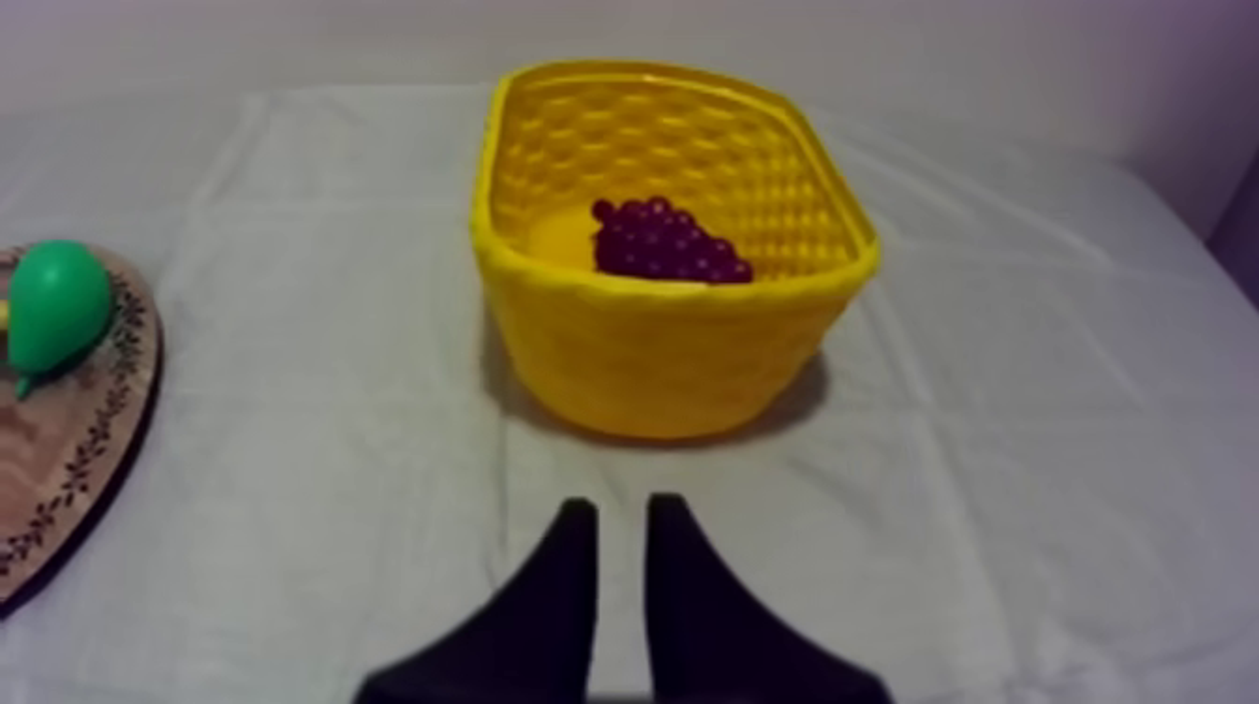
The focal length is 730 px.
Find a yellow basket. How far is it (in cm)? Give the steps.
Location: (652, 358)
Edge pixels: (474, 233), (872, 273)
Apparent span = sqrt((872 - 474)^2 + (273 - 233)^2) = 400 px
Physical span: about 15.6 cm
Depth = focal length * physical span / apparent span = 730 * 15.6 / 400 = 28.5 cm
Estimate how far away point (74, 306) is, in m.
0.299
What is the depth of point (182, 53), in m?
0.528
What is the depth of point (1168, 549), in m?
0.316
